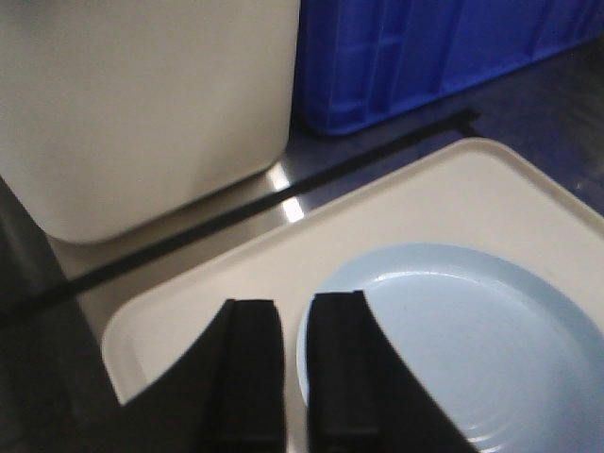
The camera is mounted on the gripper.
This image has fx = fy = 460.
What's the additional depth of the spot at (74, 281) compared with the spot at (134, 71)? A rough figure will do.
7 centimetres
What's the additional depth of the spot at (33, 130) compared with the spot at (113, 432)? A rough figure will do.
21 centimetres
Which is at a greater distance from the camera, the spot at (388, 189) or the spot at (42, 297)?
The spot at (388, 189)
